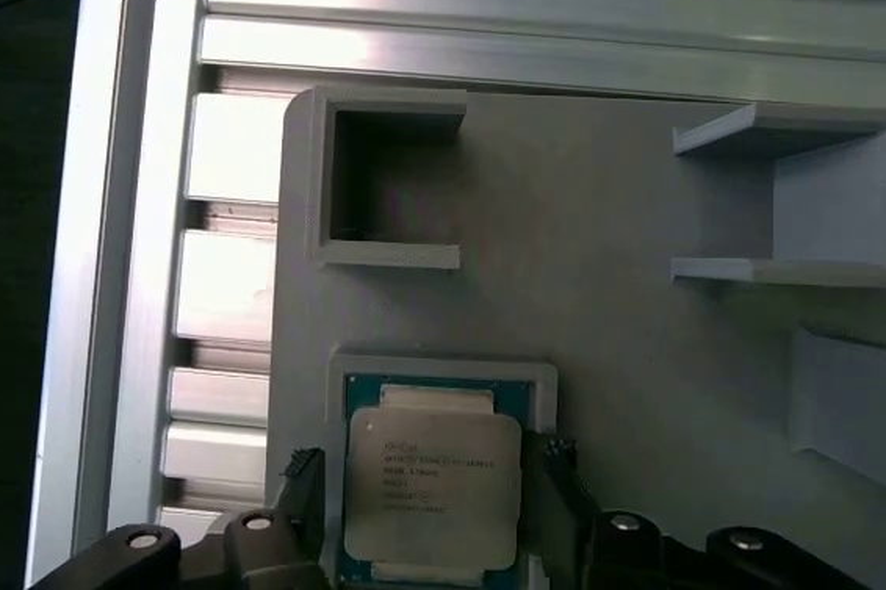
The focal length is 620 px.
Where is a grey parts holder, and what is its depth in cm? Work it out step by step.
Location: (827, 158)
Edge pixels: (781, 283), (784, 105)
Size in the image = sqrt((784 - 781)^2 + (283 - 105)^2) = 178 px
Actual size: about 3.8 cm
Depth = focal length * actual size / size in the image = 620 * 3.8 / 178 = 13.2 cm
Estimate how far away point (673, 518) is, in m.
0.166
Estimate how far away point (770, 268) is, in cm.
12.8
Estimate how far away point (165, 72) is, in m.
0.181
